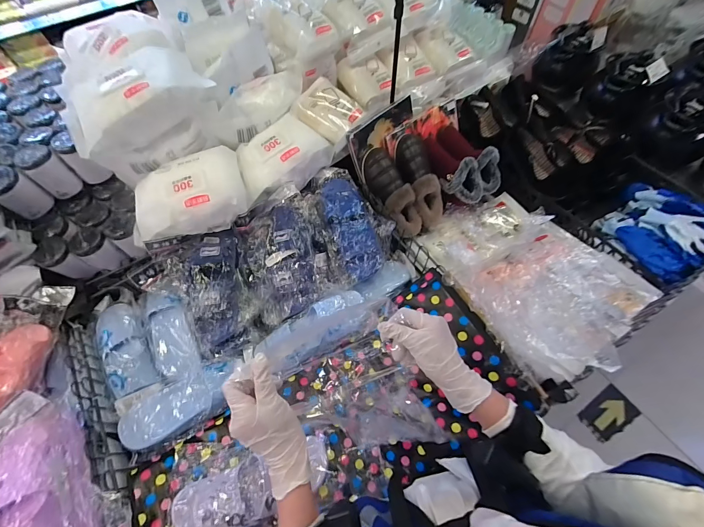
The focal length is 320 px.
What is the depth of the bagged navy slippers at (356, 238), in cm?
87.4
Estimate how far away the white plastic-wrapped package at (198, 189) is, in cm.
83.3
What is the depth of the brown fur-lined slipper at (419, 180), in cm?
98.7
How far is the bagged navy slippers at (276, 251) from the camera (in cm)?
84.7
